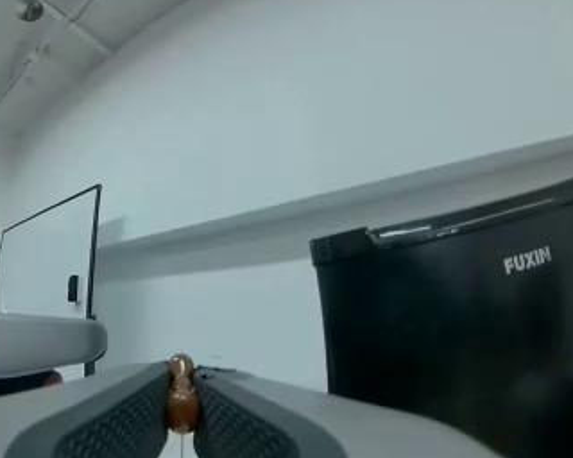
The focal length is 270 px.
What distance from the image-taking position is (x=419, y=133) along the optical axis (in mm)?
812

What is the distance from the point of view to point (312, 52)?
3.241 ft

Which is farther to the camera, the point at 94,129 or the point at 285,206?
the point at 94,129

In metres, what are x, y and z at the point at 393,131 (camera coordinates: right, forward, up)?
(0.333, 0.835, 0.287)

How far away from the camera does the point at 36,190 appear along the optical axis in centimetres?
142.1

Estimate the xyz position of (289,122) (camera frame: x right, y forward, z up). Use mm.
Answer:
(23, 941, 369)

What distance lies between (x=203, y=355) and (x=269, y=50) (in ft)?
4.18

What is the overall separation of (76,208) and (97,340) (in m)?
1.19

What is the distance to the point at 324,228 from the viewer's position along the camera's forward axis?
967mm

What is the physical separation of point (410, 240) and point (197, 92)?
116.5 cm

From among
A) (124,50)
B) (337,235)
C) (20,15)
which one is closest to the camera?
(337,235)

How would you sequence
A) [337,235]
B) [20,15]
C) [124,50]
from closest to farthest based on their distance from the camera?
1. [337,235]
2. [20,15]
3. [124,50]

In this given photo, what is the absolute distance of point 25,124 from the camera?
6.044ft

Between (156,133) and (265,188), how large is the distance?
658mm

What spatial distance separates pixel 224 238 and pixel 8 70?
8.965ft

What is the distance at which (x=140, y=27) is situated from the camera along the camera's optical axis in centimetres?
147.8

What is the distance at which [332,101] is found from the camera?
0.92m

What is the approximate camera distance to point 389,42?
908 millimetres

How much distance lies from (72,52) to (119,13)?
54.7cm

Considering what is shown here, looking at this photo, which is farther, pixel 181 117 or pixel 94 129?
pixel 94 129

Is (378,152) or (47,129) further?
(47,129)

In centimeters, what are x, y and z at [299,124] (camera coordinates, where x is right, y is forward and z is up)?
(5.8, 92.8, 35.4)

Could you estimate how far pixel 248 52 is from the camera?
108.9 centimetres
